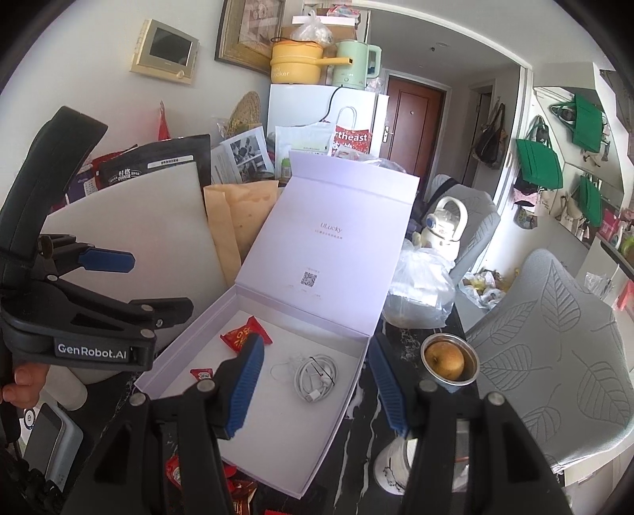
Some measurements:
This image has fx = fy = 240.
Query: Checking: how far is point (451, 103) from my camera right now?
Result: 250.3 centimetres
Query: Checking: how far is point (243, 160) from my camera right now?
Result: 61.3 centimetres
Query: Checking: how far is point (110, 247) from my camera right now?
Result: 22.0 centimetres
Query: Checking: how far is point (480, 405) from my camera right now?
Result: 6.2 centimetres
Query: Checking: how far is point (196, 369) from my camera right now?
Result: 28.4 centimetres
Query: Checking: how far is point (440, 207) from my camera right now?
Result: 49.5 centimetres
